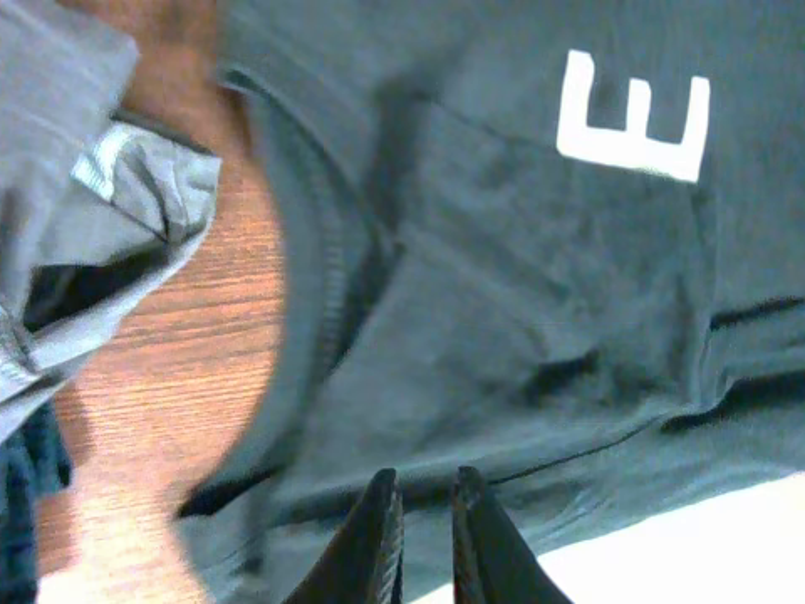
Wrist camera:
Is the T-shirt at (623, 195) sitting left or right of the fingertips? Answer: right
Estimate how much forward motion is left before the fingertips draw level with the T-shirt. Roughly is fine. Answer: approx. 19 cm
